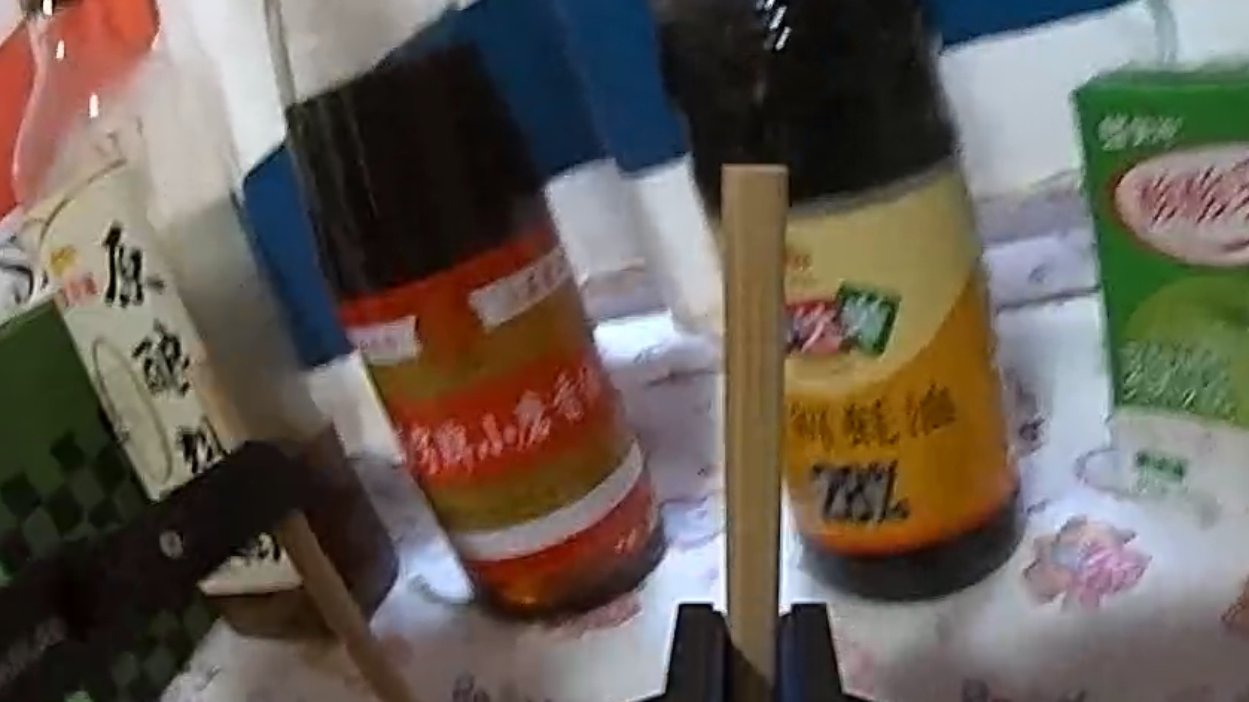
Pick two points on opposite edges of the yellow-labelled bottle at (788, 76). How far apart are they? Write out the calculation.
Actual size ≈ 5.4 cm
Edges: (673, 105), (935, 40)
Size in the image = sqrt((935 - 673)^2 + (105 - 40)^2) = 270 px
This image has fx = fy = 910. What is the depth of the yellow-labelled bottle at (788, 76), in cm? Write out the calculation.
Depth = focal length * actual size / size in the image = 910 * 5.4 / 270 = 18.2 cm
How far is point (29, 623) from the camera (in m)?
0.085
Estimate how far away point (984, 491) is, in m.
0.202
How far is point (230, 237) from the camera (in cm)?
23.4
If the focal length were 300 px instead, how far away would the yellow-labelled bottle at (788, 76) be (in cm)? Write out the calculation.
Depth = focal length * actual size / size in the image = 300 * 5.4 / 270 = 6.0 cm
